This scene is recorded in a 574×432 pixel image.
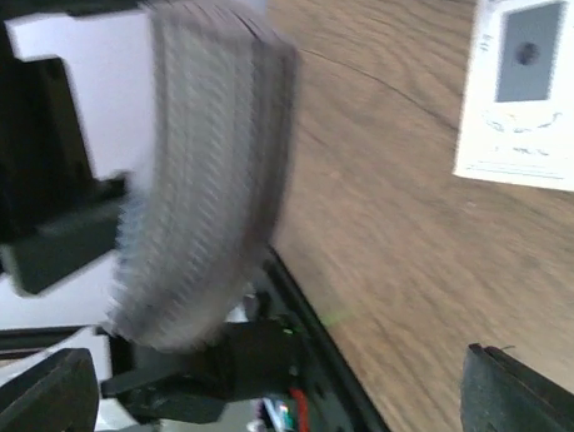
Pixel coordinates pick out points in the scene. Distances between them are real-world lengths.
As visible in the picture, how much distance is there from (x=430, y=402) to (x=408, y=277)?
0.071 metres

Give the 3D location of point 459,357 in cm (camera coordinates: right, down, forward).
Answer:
(9.2, 7.5, 26.4)

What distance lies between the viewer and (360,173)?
1.136ft

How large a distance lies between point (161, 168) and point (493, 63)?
0.194m

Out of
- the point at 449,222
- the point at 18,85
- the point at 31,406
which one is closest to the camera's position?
the point at 31,406

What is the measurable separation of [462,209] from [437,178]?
0.084ft

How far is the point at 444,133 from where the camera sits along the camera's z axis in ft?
0.906

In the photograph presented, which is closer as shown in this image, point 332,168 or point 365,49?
point 365,49

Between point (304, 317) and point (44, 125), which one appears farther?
point (304, 317)

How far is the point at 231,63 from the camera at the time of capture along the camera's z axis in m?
0.073

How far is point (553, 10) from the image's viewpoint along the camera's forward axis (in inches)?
7.76

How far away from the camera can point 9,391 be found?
71 millimetres

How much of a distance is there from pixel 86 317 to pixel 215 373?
1.298 ft

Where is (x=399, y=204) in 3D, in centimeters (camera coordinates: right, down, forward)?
(7.0, -0.7, 30.9)

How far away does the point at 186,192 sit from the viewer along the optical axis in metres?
0.082

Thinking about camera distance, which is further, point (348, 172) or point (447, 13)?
point (348, 172)

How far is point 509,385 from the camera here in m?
0.078

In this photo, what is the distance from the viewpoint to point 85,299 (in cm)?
66.3

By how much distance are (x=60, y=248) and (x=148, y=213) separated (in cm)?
8.3

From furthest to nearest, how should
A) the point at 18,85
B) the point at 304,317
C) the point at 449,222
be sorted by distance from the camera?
1. the point at 304,317
2. the point at 449,222
3. the point at 18,85

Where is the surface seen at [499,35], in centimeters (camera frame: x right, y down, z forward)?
(9.6, -8.2, 22.0)

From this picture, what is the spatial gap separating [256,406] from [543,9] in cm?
41.0

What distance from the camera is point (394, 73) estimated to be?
316 millimetres
